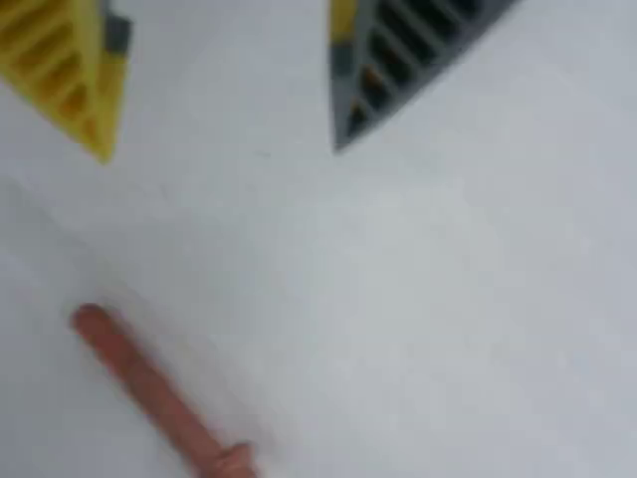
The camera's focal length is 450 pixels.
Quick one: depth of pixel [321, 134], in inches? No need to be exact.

about 10 in

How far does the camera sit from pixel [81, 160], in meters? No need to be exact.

about 0.23 m

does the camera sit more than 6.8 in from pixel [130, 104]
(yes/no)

yes

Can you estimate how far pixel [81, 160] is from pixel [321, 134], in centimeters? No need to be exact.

about 13 cm

